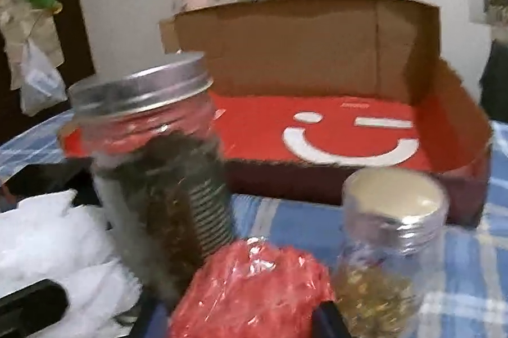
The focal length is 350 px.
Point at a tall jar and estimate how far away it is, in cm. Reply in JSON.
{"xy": [150, 142], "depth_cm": 11.6}
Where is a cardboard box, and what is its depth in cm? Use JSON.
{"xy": [325, 86], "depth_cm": 42.8}
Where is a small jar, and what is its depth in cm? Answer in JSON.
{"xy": [394, 210], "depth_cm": 10.8}
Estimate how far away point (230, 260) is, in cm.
11.9
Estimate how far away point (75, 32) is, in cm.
143.3
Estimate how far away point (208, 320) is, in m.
0.107
